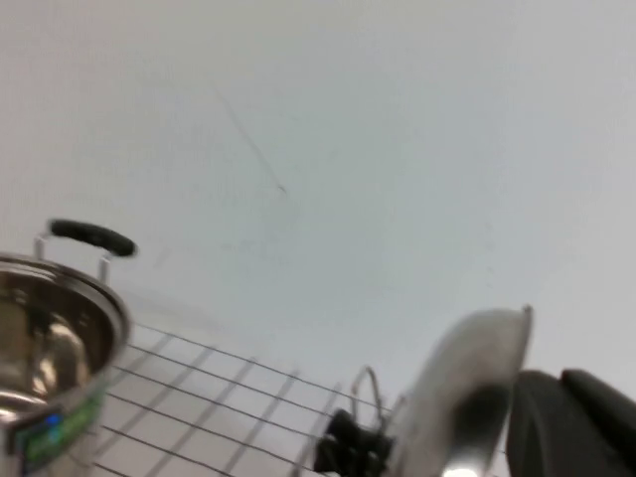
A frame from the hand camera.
- Okay, the spot at x=442, y=58 versus the spot at x=50, y=218: which one's closer to the camera?
= spot at x=442, y=58
- Okay, the spot at x=180, y=429 versus the spot at x=185, y=370: which one's closer to the camera?
= spot at x=180, y=429
- Okay, the spot at x=184, y=171 versus the spot at x=608, y=253: which one's closer to the camera?
= spot at x=608, y=253
- Along the viewing direction, how far away is the spot at x=245, y=46 (mm)? Number only.
= 574
- Estimate how far the spot at x=184, y=171 lies from the spot at x=180, y=429 in the physical scene. [mm] Number only.
= 259
- If I drew a straight line from the spot at x=245, y=46 to the spot at x=185, y=370, how long would it be (mm)? Number only.
= 325
